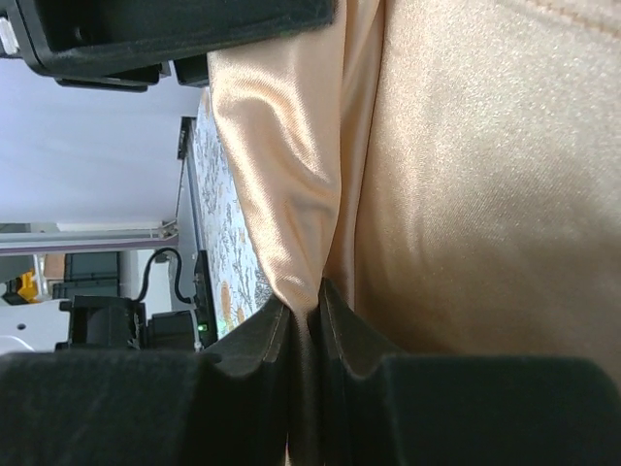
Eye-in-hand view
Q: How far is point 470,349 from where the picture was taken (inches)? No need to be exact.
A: 4 inches.
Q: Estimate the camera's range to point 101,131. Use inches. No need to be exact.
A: 21 inches.
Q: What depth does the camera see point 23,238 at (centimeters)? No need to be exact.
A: 67 centimeters.
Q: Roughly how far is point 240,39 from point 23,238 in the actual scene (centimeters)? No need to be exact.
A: 75 centimeters.
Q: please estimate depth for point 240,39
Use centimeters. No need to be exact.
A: 11 centimeters.
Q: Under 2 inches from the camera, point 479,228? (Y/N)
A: N.
